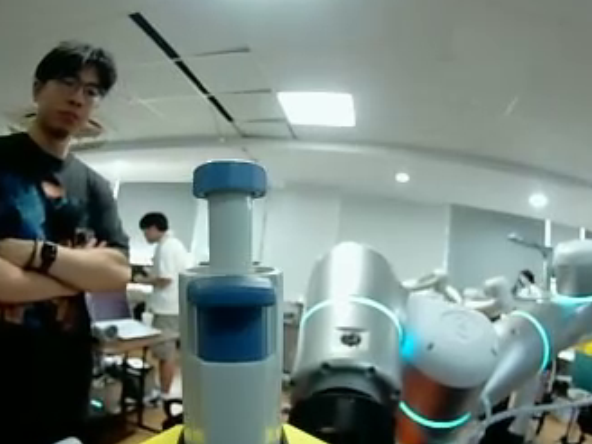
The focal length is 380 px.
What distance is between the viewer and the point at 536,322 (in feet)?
1.488

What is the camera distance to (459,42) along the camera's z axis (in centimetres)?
198.2

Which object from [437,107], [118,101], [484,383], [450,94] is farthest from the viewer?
[118,101]

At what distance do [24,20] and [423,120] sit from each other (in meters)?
3.114

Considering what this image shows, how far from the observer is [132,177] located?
5.600 m

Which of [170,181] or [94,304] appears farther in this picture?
[170,181]

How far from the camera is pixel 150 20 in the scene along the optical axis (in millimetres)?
2026

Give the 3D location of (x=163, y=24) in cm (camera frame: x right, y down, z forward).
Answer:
(-75.5, -127.4, 207.6)

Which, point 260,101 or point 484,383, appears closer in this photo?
point 484,383

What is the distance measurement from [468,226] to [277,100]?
3.389 metres

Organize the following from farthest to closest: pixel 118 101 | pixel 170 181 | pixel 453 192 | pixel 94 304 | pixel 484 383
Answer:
pixel 170 181, pixel 453 192, pixel 118 101, pixel 94 304, pixel 484 383

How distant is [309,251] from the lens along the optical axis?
5284 mm

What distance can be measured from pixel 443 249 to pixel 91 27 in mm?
4805

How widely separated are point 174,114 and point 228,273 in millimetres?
3789

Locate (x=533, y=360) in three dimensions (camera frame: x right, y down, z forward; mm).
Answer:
(332, 166, 425)

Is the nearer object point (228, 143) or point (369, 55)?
point (369, 55)

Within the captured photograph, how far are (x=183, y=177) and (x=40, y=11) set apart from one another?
3.884 metres

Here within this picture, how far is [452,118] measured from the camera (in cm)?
299.2

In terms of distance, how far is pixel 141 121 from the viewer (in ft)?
12.183

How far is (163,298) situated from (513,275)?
4.612 metres

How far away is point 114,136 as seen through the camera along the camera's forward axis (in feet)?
13.777

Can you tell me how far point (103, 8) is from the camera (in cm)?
182.8

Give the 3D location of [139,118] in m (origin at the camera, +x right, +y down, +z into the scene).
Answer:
(-1.555, -1.124, 3.642)
